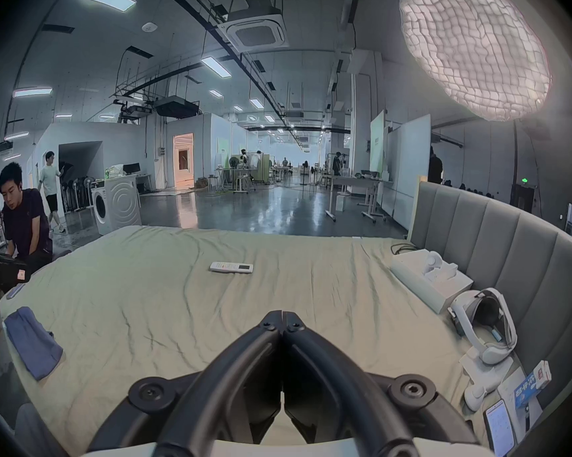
Question: distance from camera to the point at (120, 158)?
A: 4.8 m
B: 10.4 m
Answer: A

Question: Less than 10 m from the camera: is that where the point at (223, 142) is?
A: No
B: Yes
Answer: B

Question: Can you tell me whether the point at (212, 177) or the point at (323, 314) is closer to the camera?
A: the point at (212, 177)
B: the point at (323, 314)
Answer: B

Question: From the point at (212, 177), how far is the point at (223, 142)?
A: 1.6 m
B: 0.8 m
Answer: A

Question: From where this photo was taken, how far away is the point at (163, 165)?
A: 26.7 m
B: 16.5 m
C: 6.3 m
D: 10.2 m
Answer: C

Question: What's the distance from my viewpoint to the point at (258, 136)?
A: 6.6 m
B: 3.7 m
Answer: A

